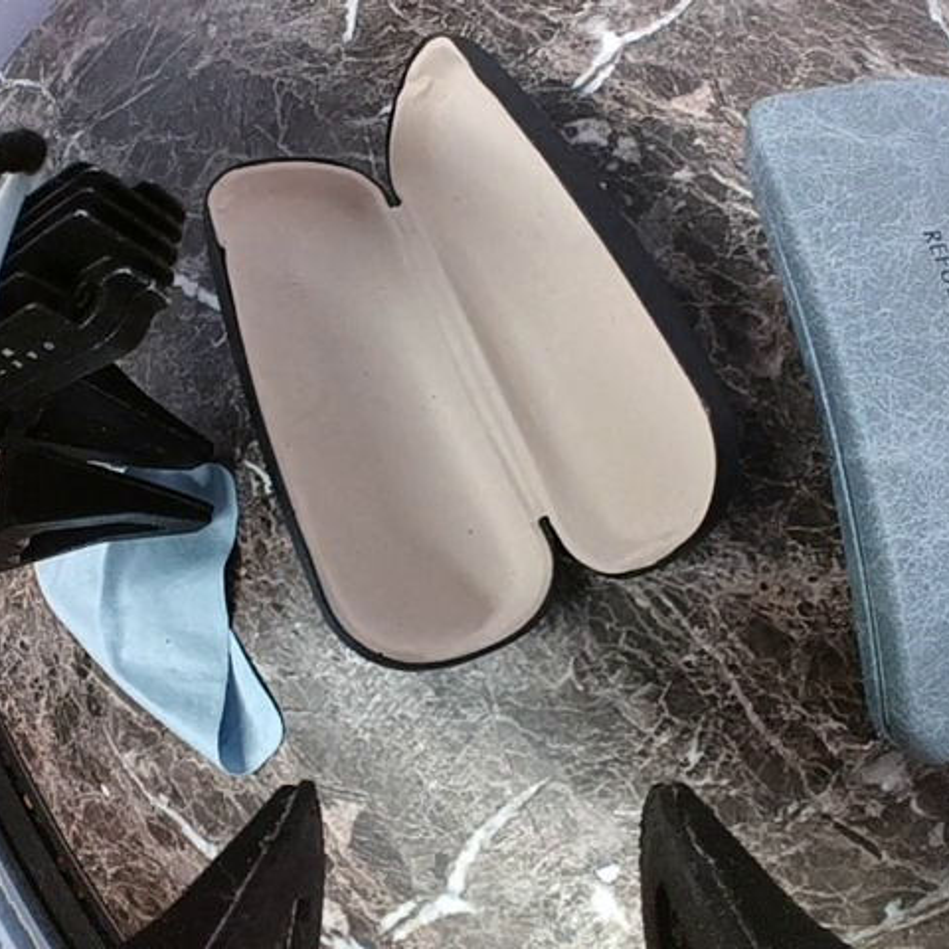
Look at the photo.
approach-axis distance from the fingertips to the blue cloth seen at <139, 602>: 106 millimetres
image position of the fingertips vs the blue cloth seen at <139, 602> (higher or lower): lower
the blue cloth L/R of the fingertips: left
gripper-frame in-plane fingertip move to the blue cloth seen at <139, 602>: 116 millimetres left; 40 millimetres down
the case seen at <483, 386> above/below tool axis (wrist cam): 32 millimetres up
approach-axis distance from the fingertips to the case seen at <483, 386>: 108 millimetres
